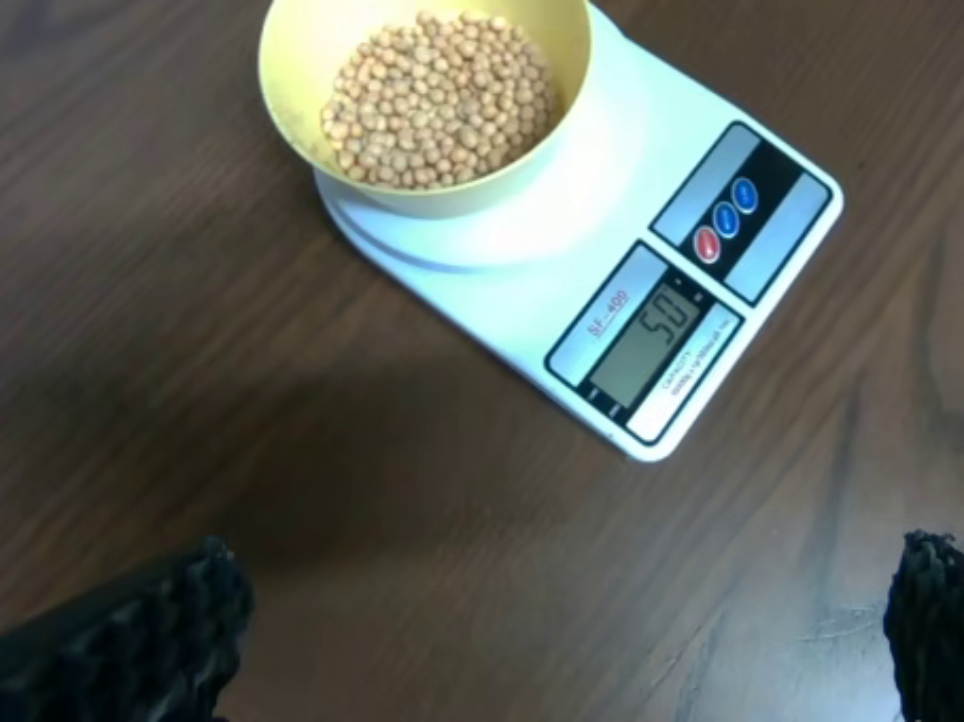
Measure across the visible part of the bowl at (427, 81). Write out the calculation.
Actual size ≈ 11.4 cm
Opposite edges: (260, 88), (580, 88)
Apparent size = 580 - 260 = 320 px
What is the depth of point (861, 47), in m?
0.341
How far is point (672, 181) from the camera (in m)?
0.295
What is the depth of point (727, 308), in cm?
28.4
